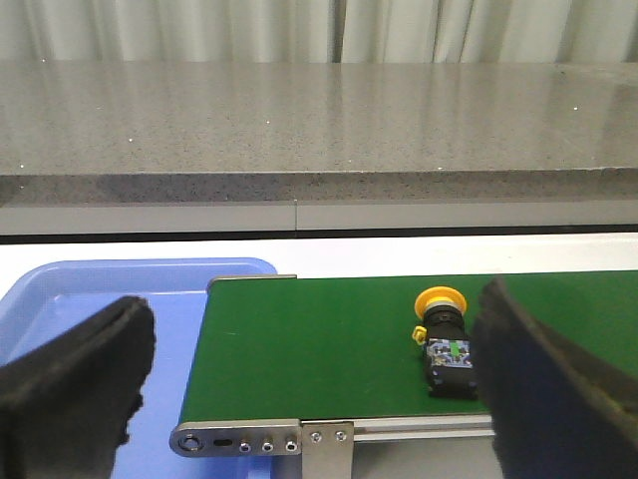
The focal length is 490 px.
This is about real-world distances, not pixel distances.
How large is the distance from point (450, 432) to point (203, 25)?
101.9cm

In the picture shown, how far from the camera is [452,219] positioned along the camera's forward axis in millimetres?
633

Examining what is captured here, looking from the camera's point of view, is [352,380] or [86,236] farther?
[86,236]

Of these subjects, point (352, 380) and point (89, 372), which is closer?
point (89, 372)

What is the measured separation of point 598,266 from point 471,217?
15.4 centimetres

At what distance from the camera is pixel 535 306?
406mm

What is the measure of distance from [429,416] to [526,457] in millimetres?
248

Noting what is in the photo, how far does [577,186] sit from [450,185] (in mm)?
158

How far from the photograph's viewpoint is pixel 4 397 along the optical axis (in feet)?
0.210

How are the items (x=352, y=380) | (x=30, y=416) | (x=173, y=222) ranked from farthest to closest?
1. (x=173, y=222)
2. (x=352, y=380)
3. (x=30, y=416)

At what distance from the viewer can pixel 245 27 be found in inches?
43.73

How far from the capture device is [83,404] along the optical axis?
0.263ft

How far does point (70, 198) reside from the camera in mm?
595

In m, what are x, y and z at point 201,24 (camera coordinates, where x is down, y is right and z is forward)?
(-0.427, -0.262, 1.091)

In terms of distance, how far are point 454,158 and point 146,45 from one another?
835 mm

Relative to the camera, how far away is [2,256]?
0.593 m

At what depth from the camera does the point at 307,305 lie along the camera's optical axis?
1.340 feet

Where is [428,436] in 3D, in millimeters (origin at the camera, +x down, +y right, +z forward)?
(143, 71, 322)

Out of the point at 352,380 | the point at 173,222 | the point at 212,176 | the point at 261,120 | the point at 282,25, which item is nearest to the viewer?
the point at 352,380

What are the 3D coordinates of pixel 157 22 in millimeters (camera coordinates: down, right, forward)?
(-443, -370, 1120)

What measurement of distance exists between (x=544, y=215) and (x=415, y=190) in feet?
0.589

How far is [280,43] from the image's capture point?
1.128 m

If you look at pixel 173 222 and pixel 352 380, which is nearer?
pixel 352 380
